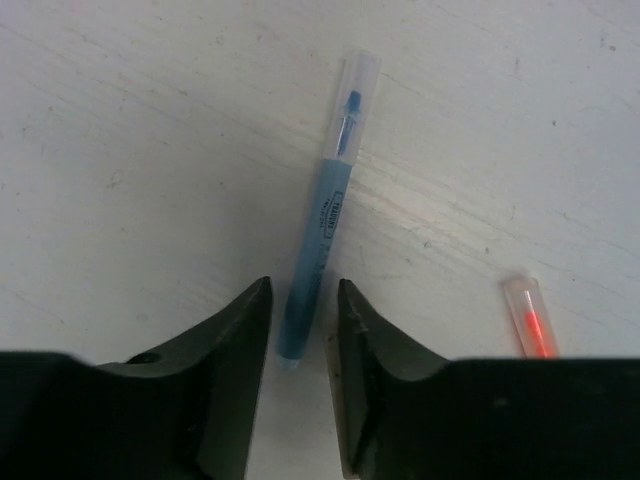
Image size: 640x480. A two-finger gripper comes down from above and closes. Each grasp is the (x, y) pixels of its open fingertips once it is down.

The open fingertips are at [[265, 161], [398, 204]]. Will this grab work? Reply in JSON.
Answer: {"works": true}

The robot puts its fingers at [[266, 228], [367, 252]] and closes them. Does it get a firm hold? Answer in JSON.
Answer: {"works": true}

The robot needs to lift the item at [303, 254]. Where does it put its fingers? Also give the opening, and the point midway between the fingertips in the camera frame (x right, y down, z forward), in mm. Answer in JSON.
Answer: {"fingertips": [[251, 226], [376, 270]], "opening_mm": 51, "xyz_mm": [-2, 1, 150]}

